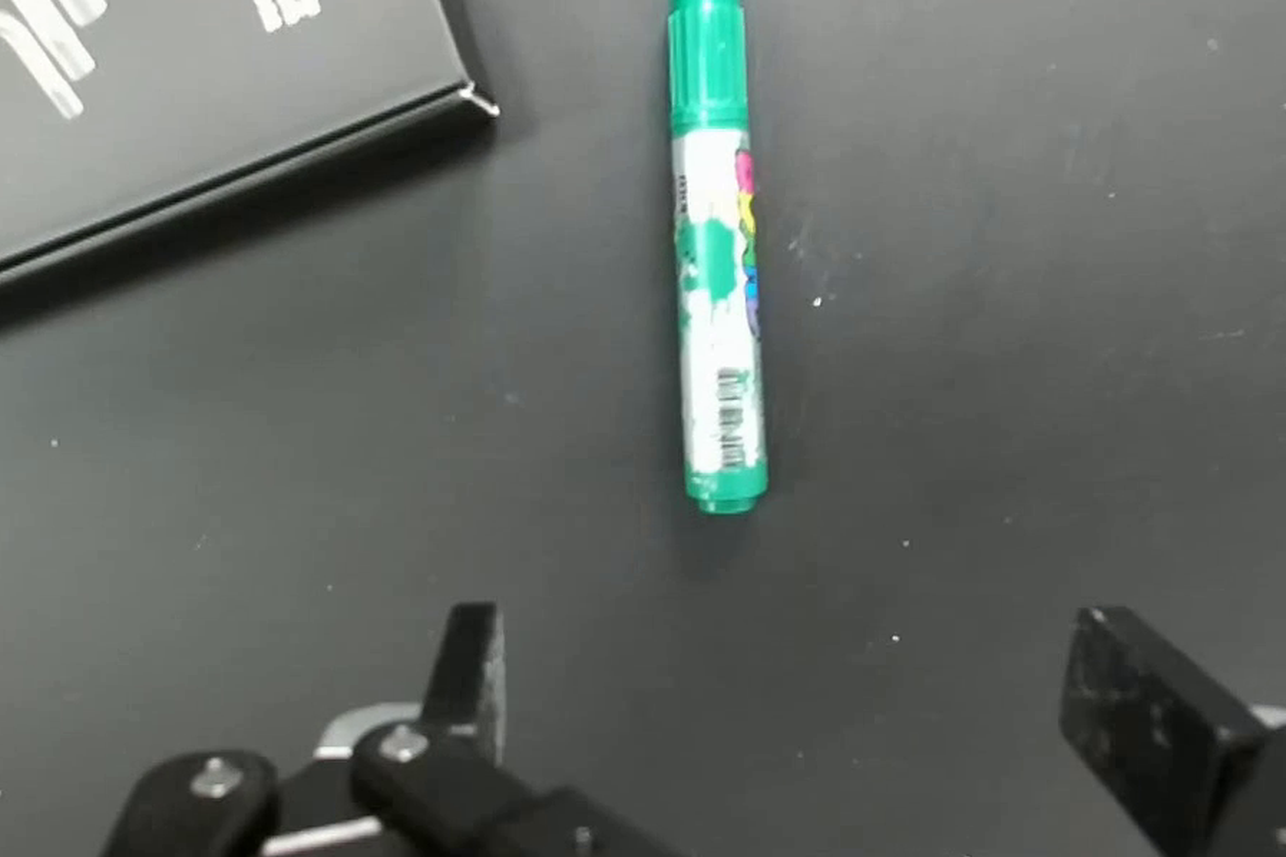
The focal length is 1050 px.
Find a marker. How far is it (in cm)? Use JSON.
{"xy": [723, 285], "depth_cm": 23.5}
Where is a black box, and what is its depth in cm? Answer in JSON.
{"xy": [73, 135], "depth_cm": 22.0}
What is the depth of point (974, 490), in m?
0.262
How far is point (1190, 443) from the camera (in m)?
0.255
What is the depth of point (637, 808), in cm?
29.4
